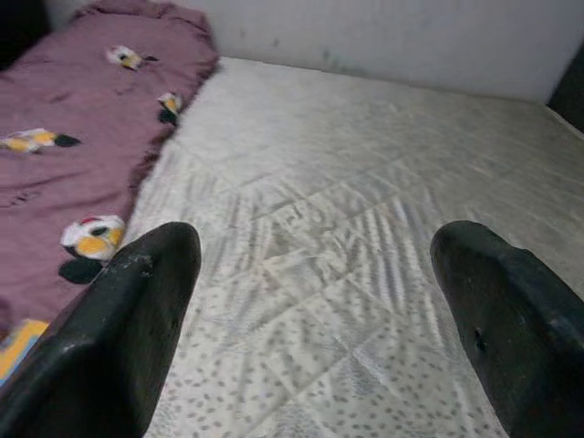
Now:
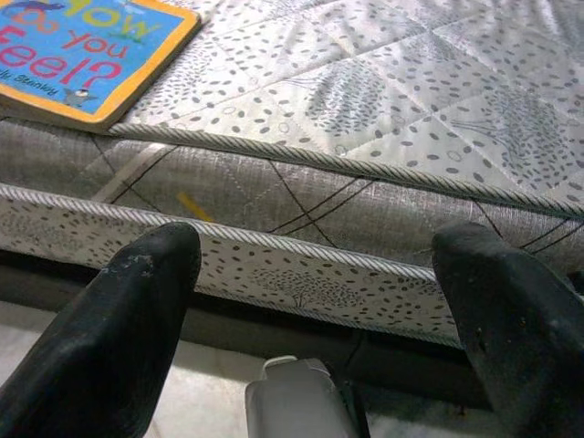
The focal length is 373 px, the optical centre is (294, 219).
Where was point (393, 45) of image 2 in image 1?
[324, 377]
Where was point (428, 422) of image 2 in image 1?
out of view
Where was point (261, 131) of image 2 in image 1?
out of view
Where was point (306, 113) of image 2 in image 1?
out of view
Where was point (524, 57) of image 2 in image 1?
[421, 378]
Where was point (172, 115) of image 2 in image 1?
out of view
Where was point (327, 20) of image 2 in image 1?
[269, 348]
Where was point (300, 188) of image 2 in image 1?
out of view
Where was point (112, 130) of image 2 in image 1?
out of view
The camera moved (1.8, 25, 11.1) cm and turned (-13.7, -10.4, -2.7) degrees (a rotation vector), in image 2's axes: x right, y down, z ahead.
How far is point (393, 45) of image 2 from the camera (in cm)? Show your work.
In image 1: (324, 377)
Lens distortion: small
Corrected for the turn = (324, 377) rotated by (13.7, 10.4, 2.7) degrees = (384, 285)
Parallax in y = 285 - 45 = 240 px
Pixels from centre = 285 - 219 = 66 px
Depth = (focal length * move down - pixels from centre * move ahead) / parallax = (373 * 25 - 66 * 11.1) / 240 = (9325 - 732.6) / 240 = 8592.4 / 240 = 35.8 cm
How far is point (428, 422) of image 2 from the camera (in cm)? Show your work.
In image 1: out of view, so can't triangulate
Depth: about 52.4 cm
